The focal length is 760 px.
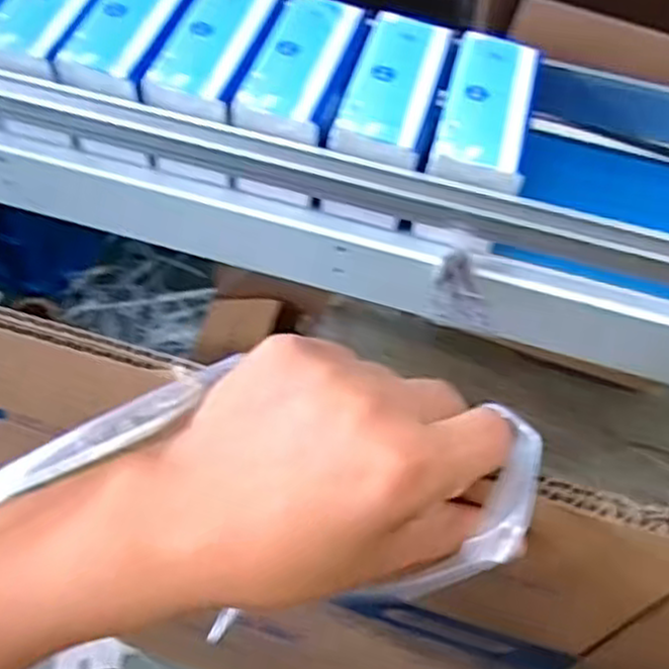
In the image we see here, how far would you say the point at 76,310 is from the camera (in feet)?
4.95

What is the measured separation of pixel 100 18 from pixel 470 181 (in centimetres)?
30.3

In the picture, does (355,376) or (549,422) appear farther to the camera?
(549,422)

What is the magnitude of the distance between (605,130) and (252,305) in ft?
2.24

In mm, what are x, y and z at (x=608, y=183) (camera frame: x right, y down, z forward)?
(243, -134, 678)

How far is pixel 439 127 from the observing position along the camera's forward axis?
0.54m

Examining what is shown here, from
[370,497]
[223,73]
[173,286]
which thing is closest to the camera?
[370,497]

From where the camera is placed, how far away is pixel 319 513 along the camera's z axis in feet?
0.69

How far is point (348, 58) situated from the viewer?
0.58m

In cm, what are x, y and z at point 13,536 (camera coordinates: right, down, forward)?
(-9.5, 6.0, 22.3)

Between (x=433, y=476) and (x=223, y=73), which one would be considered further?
(x=223, y=73)

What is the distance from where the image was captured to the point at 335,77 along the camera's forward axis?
56.4 centimetres

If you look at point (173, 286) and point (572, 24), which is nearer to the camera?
point (572, 24)

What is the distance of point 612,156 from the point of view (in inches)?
26.49

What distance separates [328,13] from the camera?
1.934 feet

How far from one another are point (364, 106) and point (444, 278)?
143 mm

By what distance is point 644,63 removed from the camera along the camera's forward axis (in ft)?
2.01

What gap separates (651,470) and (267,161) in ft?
1.97

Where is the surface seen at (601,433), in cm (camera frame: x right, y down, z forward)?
(33.1, 12.2, 94.4)

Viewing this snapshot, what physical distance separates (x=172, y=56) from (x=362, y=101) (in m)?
0.14

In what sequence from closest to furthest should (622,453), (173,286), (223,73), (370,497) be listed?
(370,497) < (223,73) < (622,453) < (173,286)

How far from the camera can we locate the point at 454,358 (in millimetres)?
1001

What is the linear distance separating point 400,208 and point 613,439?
1.668ft
